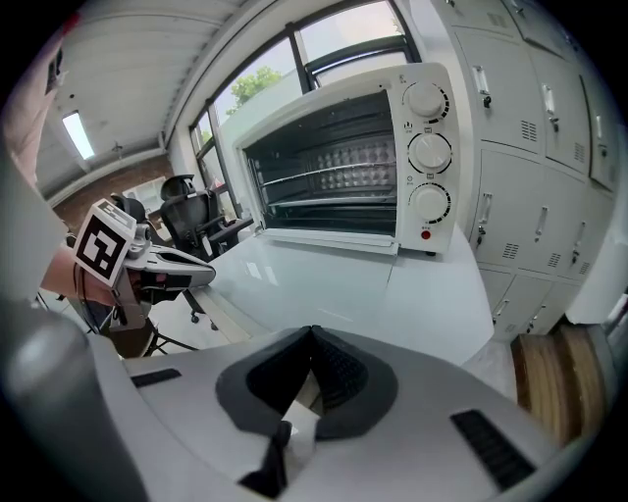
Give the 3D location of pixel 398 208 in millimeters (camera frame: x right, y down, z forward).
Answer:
(120, -63, 186)

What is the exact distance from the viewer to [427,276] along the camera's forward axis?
7.29 inches

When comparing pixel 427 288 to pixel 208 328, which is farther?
pixel 208 328

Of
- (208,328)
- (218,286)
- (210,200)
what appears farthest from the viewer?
(210,200)

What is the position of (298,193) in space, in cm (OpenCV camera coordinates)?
(-4.7, -19.8, 46.8)

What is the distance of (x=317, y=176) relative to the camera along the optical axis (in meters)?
0.49

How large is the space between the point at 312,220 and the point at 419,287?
0.27 m

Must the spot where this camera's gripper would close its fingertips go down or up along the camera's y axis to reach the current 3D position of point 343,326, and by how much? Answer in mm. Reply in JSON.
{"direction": "down", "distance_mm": 31}

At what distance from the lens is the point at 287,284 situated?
9.62 inches

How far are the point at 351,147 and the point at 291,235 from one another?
0.31 metres

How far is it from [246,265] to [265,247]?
0.08 meters

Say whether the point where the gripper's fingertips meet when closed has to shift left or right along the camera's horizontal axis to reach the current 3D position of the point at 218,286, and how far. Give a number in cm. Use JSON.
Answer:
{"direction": "left", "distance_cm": 19.1}

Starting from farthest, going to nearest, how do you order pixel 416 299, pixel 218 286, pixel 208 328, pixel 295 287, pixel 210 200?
pixel 210 200, pixel 208 328, pixel 218 286, pixel 295 287, pixel 416 299

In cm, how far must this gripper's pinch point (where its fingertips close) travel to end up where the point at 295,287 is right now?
12.9

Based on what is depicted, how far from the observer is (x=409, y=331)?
130 millimetres

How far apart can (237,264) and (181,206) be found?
96.5 centimetres

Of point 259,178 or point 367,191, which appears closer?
point 259,178

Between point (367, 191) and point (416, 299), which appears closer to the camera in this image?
point (416, 299)

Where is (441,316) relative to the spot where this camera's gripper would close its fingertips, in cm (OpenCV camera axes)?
(15.4, 1.9, 2.5)

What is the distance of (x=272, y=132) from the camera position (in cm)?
23.7

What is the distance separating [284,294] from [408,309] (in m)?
0.17

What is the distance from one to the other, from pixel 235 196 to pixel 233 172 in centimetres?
40.7

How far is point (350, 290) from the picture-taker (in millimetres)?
203

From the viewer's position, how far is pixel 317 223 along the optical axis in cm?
35.6

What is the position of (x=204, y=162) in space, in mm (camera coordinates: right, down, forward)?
(-2076, -1751, 2196)

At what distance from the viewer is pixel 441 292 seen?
0.513ft

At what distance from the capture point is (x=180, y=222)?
0.84 metres
